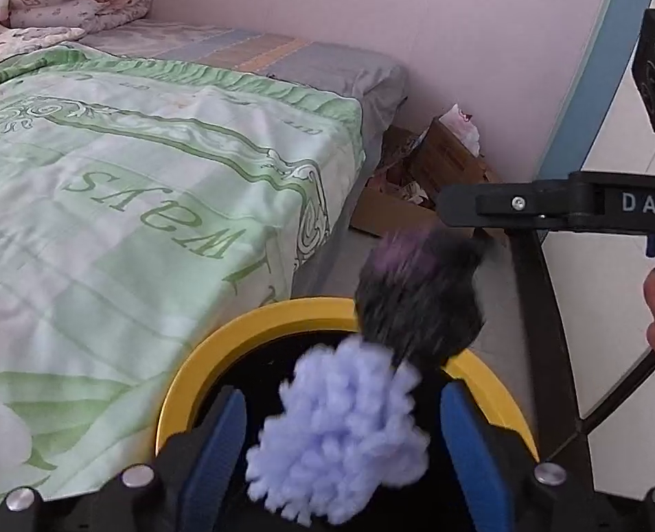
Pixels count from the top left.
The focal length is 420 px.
**Question:** what is distance of point (500, 519) to the camera
Use centimetres. No need to be exact.
**Answer:** 7cm.

**Question:** what is distance of point (154, 26) to the camera
Use centimetres. No need to be exact.
**Answer:** 142cm.

**Question:** what is distance of point (29, 49) to the camera
Use centimetres. No need to be exact.
**Answer:** 85cm.

**Question:** what is distance of point (196, 308) to the camera
Use centimetres. No need to be exact.
**Answer:** 32cm.

**Question:** what is distance of point (531, 79) to the camera
Use centimetres. No need to be exact.
**Answer:** 137cm.

